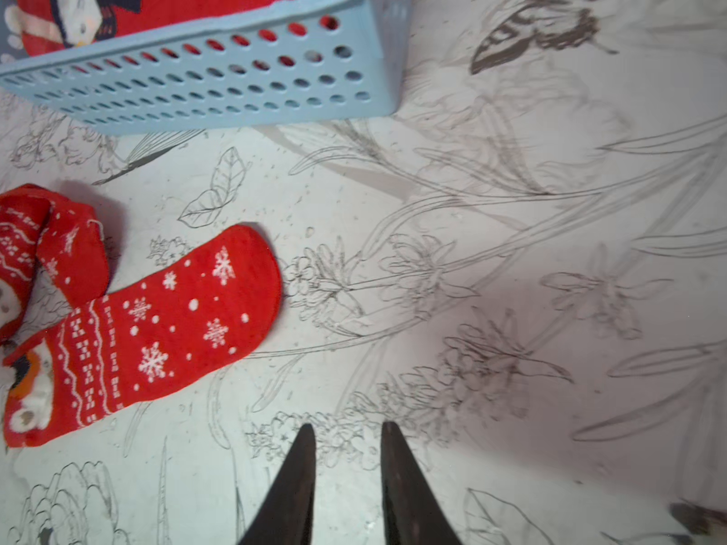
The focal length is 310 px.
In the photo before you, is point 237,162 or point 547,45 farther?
point 237,162

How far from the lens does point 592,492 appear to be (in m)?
0.132

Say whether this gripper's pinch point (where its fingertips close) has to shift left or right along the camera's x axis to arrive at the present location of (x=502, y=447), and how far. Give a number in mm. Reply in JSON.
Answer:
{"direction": "right", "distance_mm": 67}

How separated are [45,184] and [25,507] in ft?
0.866

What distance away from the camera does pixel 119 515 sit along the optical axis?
19.6cm

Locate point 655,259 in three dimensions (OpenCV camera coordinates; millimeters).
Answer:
(125, -5, 139)

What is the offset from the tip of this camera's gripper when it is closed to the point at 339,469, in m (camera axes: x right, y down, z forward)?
(-0.008, 0.047, 0.065)

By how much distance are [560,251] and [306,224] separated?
0.137m

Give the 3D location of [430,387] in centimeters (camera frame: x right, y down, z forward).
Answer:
(3.2, 5.3, 15.6)

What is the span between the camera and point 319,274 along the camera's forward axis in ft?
0.600

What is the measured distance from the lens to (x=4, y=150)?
1.050ft

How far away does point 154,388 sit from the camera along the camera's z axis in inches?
7.79

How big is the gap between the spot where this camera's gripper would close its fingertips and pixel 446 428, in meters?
0.074

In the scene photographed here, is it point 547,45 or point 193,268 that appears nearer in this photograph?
point 547,45

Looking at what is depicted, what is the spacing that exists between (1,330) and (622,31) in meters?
0.486

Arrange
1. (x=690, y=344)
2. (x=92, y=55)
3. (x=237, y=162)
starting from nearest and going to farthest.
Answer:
(x=690, y=344)
(x=92, y=55)
(x=237, y=162)

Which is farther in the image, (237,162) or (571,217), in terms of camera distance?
(237,162)

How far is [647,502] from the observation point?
0.417ft

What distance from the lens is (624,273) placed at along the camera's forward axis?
0.141 m

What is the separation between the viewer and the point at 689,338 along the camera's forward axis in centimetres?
13.2

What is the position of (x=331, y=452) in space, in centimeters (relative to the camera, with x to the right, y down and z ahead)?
(-1.7, 8.9, 16.4)

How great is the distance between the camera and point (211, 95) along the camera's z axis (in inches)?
7.14

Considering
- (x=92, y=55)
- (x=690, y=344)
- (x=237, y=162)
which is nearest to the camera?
(x=690, y=344)

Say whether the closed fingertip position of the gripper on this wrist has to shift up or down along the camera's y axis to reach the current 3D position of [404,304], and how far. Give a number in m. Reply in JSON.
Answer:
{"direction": "up", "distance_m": 0.033}

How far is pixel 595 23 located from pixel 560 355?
157 mm

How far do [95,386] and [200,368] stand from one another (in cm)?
9.6

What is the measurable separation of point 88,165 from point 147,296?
0.159m
